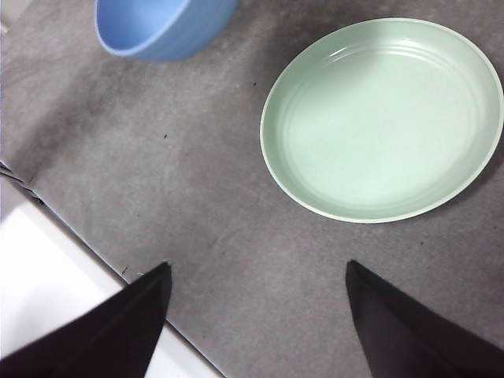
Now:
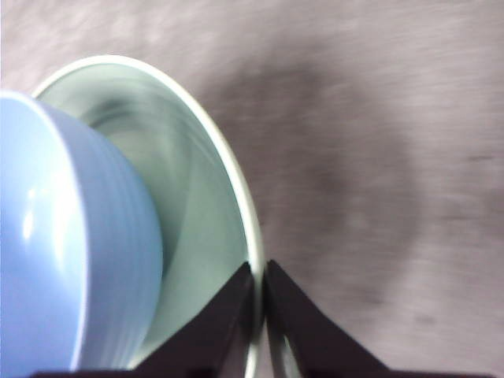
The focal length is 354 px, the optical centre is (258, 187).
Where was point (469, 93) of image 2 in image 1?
out of view
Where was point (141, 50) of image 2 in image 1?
out of view
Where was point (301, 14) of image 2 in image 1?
out of view
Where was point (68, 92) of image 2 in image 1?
out of view
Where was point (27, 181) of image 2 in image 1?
out of view
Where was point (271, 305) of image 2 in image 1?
on the gripper
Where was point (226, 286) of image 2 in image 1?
on the gripper
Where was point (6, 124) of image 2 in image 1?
out of view
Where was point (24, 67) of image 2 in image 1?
out of view
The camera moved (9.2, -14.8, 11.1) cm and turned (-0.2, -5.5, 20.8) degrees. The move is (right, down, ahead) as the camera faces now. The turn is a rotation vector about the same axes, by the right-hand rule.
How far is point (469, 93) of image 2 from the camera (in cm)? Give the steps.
In image 1: out of view, so can't triangulate
Estimated depth ~ 17.6 cm
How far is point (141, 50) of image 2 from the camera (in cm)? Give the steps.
In image 1: out of view, so can't triangulate
Estimated depth ~ 33.3 cm
